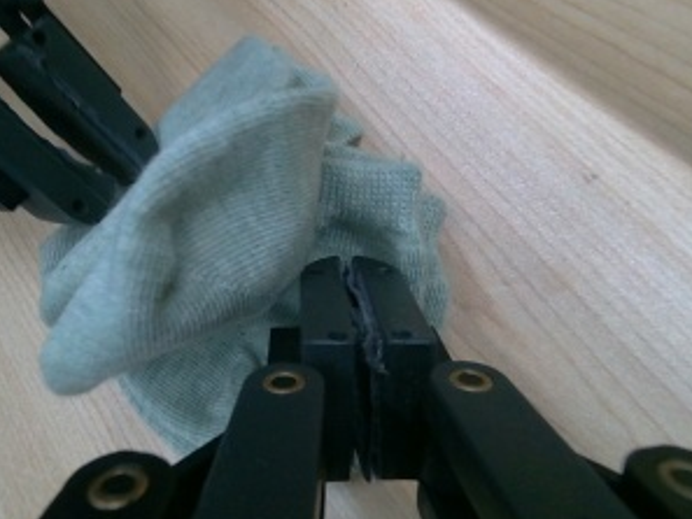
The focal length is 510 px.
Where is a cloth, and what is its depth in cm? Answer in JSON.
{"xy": [259, 196], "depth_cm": 8.0}
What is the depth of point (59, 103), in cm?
10.5
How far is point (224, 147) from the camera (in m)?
0.074
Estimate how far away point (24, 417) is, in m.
0.127
